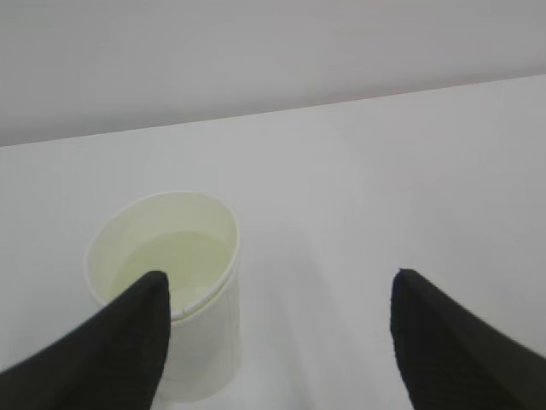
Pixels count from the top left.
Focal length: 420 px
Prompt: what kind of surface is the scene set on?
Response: plain white surface

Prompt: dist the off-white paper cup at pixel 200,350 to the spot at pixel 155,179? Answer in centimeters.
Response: roughly 21.8 cm

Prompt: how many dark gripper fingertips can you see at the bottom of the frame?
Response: two

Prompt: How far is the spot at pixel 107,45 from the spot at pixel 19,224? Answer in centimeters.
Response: About 18.5 cm apart.

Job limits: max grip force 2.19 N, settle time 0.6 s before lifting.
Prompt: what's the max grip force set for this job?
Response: 2.19 N

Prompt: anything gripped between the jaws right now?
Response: No, the jaws are apart with nothing gripped between them.

